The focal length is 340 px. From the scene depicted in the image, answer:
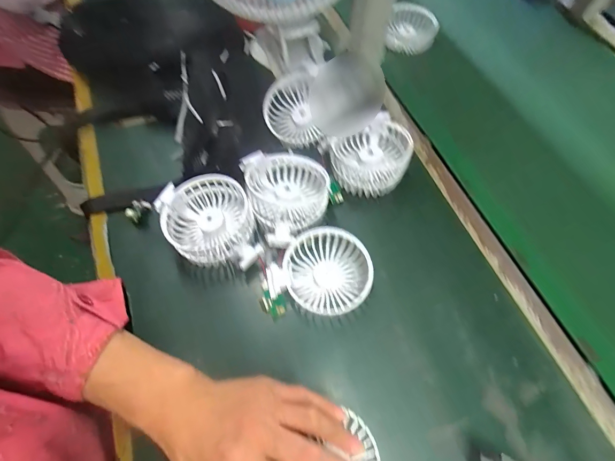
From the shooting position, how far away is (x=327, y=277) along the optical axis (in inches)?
14.20

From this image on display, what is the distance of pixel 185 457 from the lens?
25.1 cm

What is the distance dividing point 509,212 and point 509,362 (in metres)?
0.760

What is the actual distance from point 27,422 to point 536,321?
0.452 metres

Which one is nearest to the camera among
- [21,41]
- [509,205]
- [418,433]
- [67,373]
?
[67,373]

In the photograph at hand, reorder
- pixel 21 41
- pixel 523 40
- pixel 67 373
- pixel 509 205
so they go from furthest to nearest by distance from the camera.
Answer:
pixel 509 205, pixel 523 40, pixel 21 41, pixel 67 373

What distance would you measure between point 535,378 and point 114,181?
0.515 metres

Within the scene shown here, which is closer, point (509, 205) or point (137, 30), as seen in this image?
point (137, 30)

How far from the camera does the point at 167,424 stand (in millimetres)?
262

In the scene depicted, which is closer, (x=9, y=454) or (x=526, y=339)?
(x=9, y=454)

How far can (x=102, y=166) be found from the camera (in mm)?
446

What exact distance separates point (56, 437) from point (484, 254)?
426 mm

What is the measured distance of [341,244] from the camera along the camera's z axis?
37.6cm

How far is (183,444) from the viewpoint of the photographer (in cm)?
25.2

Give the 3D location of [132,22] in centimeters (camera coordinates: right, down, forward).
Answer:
(-24.5, -29.1, 47.4)

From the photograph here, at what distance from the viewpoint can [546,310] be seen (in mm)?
366

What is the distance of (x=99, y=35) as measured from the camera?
19.49 inches

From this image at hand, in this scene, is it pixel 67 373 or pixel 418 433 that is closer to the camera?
pixel 67 373

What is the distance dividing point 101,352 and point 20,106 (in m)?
0.846

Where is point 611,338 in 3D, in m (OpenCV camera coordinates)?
(0.600, 0.213, 0.668)

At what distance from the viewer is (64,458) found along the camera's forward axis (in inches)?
10.08

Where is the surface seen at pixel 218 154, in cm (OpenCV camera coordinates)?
(-10.3, -8.8, 39.0)

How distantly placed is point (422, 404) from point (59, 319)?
325mm
